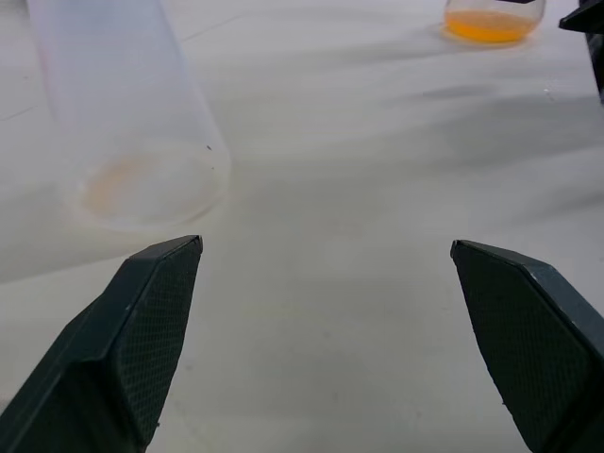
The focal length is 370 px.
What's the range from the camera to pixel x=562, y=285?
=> approx. 6.9cm
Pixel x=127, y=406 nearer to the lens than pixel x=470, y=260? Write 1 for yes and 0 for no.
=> 1
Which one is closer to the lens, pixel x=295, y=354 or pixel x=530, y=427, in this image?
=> pixel x=530, y=427
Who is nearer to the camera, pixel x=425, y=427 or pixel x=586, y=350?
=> pixel x=586, y=350
